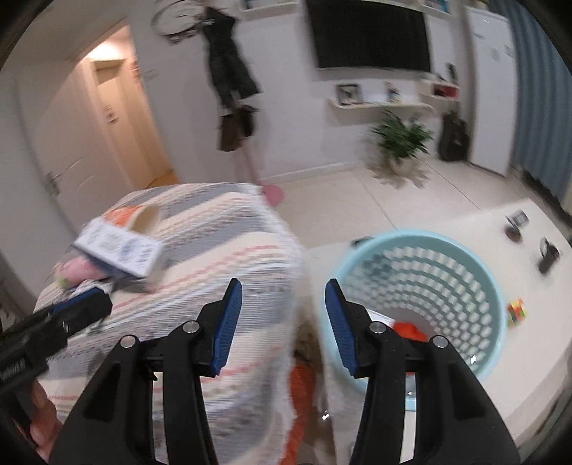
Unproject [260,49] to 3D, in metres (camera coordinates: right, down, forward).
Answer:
(-0.178, -1.339, 1.199)

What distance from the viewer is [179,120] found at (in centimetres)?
148.1

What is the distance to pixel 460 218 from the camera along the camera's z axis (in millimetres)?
636

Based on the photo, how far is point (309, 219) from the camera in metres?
1.459

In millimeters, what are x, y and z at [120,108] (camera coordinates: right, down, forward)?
(-2330, -1759, 2098)

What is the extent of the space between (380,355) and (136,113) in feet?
12.105

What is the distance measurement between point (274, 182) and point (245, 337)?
181.2 centimetres

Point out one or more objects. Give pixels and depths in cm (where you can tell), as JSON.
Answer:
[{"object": "small stand", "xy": [515, 224]}, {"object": "orange wrapper", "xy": [408, 327], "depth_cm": 39.9}, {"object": "blanket", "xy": [232, 233], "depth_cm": 29.0}, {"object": "colour cube", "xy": [517, 311]}, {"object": "black mug", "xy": [547, 256]}, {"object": "potted plant", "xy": [400, 140], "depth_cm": 138.5}]

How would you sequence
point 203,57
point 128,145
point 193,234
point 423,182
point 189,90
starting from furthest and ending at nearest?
point 128,145, point 423,182, point 189,90, point 203,57, point 193,234

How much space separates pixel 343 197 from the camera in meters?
1.572

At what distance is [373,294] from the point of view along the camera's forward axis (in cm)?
38.4

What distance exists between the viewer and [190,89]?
4.372 ft

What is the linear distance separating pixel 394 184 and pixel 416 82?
101.6cm

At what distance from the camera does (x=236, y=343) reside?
176mm

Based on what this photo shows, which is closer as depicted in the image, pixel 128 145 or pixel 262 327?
pixel 262 327

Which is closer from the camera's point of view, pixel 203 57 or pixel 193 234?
pixel 193 234

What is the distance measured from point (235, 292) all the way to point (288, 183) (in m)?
1.842

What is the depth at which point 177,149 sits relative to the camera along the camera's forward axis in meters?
1.641
